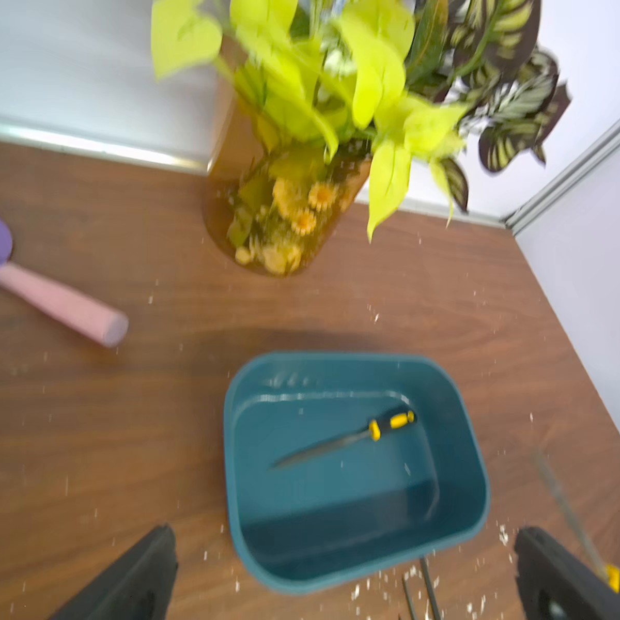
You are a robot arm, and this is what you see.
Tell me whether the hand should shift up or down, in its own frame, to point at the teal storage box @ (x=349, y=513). For pointing at the teal storage box @ (x=349, y=513), the required vertical shift in the gripper frame is down.
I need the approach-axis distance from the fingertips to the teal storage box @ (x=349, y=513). The teal storage box @ (x=349, y=513) is 6.3 inches ahead.
